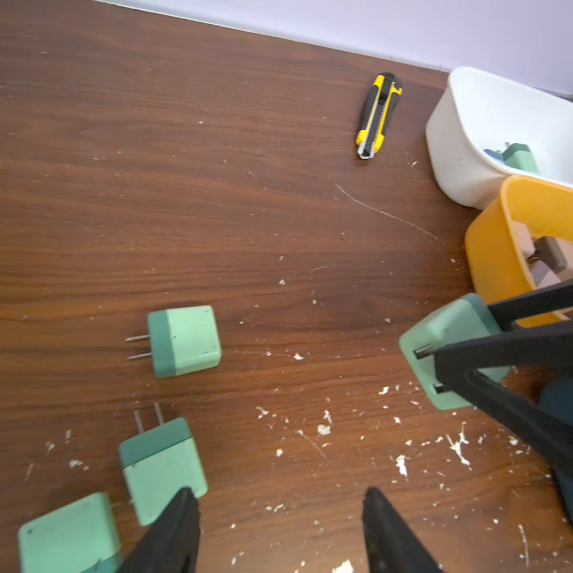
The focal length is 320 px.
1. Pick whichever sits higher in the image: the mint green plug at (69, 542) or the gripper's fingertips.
the gripper's fingertips
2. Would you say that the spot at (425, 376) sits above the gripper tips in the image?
yes
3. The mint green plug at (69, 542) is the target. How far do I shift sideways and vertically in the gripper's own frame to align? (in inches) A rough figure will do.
left 4 in / down 3 in
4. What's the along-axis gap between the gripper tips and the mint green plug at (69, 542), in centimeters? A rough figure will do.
4 cm
